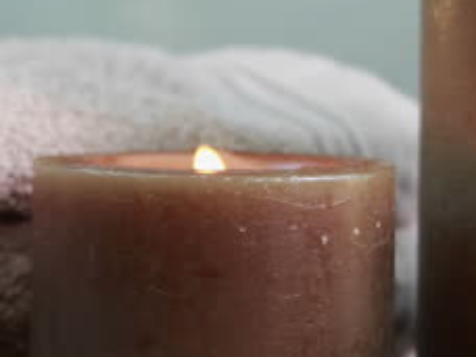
> Based on this photo, what's the distance between the candle rim located at column 228, row 174 and pixel column 474, row 335? I need it in centimetres.
8.4 centimeters
> What is the depth value of the lit pillar candle located at column 203, row 312? I need it in centimetres.
58.0 centimeters
> What's the camera's distance to the candle rim located at column 228, row 174? I need it in centimetres.
58.3 centimeters
> What's the distance between pixel column 184, row 232 and the lit pillar candle located at column 203, row 312? I need it in centimetres.
1.7 centimeters
> Find the depth of pixel column 153, row 249. I need it in centimetres.
58.1 centimeters
> Estimate the real-world distance between pixel column 153, row 249 and pixel column 115, row 234. I need it in centimetres.
0.9 centimeters
> How far back from the lens is pixel column 474, row 335? I need it in centimetres.
63.7 centimeters
> Guess how far pixel column 184, row 232 is from the lens. I need it in centimetres.
57.9 centimeters
